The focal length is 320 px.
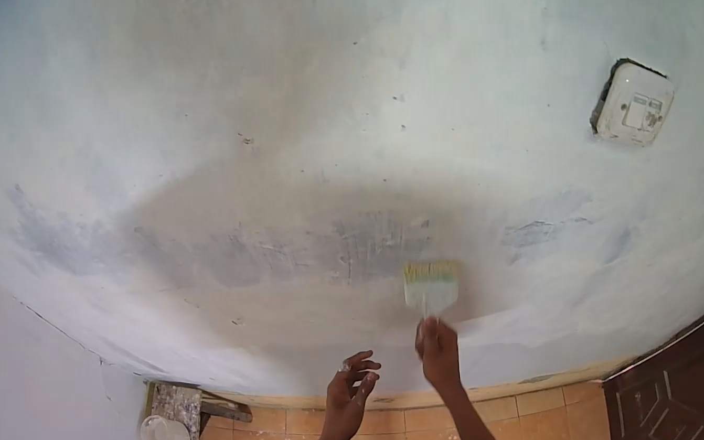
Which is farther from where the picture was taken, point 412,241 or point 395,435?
point 395,435

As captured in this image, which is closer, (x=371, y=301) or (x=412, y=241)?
(x=412, y=241)

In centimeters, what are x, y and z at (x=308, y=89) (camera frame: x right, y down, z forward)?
(-3.4, -9.8, 22.8)

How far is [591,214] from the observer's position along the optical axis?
0.311m

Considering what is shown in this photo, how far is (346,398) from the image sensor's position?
41.3 centimetres

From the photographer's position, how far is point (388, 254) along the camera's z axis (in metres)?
0.382

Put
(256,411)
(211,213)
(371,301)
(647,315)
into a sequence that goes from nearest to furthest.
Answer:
(211,213), (371,301), (647,315), (256,411)

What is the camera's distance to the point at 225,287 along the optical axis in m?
0.456

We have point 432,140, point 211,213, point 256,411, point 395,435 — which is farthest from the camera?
point 256,411

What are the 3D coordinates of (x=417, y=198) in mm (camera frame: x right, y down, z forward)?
(64, -22, 312)

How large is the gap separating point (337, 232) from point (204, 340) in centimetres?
51.3

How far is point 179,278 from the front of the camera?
1.429ft

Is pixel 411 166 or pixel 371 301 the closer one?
pixel 411 166

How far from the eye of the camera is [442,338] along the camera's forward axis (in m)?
0.428

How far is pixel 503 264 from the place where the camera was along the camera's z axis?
0.396 m

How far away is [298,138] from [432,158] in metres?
0.115

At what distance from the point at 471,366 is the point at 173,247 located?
0.839 metres

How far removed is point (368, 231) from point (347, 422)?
0.271 m

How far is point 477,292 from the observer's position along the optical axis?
0.452m

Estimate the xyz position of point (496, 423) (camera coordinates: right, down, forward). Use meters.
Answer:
(0.696, 0.978, 1.222)

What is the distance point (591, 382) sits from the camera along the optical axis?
1.252 metres

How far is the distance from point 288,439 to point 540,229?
1.508 metres

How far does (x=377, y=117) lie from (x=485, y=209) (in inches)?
6.17
